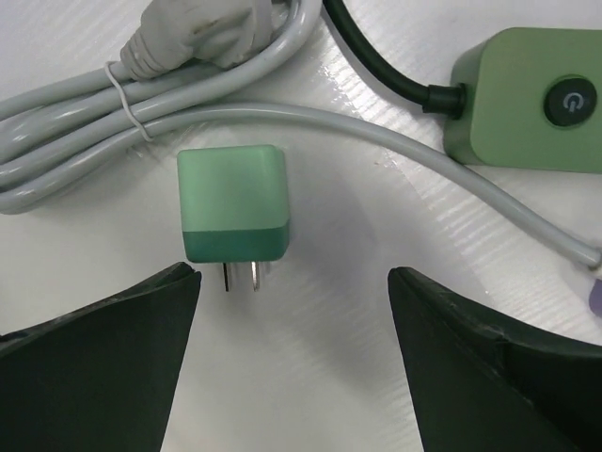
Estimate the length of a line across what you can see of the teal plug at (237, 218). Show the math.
True span ≈ 4.2 cm
Endpoints: (181, 222), (289, 215)
Span in the image = sqrt((289 - 181)^2 + (222 - 215)^2) = 108 px
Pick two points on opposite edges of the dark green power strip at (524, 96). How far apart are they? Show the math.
True span ≈ 4.4 cm
Endpoints: (522, 166), (526, 28)
Span in the image = sqrt((526 - 522)^2 + (166 - 28)^2) = 138 px
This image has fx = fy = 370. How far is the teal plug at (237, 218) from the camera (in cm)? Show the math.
Depth = focal length * true span / span in the image = 370 * 4.2 / 108 = 14.4 cm
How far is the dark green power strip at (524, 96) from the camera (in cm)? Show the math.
Depth = focal length * true span / span in the image = 370 * 4.4 / 138 = 11.8 cm
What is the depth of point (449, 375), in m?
0.09
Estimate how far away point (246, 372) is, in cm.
18.5
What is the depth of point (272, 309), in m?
0.18
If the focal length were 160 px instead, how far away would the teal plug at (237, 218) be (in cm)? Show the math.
Depth = focal length * true span / span in the image = 160 * 4.2 / 108 = 6.2 cm
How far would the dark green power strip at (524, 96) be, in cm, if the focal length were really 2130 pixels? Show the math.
Depth = focal length * true span / span in the image = 2130 * 4.4 / 138 = 67.9 cm
